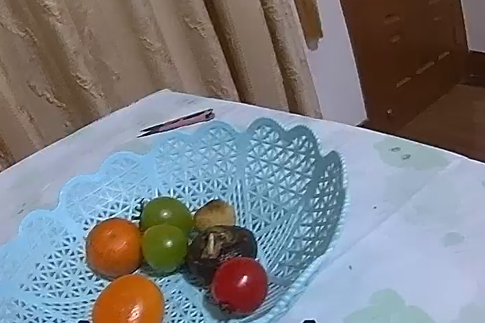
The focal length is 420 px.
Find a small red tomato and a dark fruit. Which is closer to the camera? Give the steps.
Small red tomato: at (240, 281), depth ≈ 20.2 cm
Dark fruit: at (218, 244), depth ≈ 22.8 cm
Depths: 20.2 < 22.8
Closer to the camera: small red tomato
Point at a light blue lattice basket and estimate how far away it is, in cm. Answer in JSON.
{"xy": [286, 188], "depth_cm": 25.3}
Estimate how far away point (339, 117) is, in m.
1.516
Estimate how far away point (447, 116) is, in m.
1.768
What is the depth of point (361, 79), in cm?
152.6
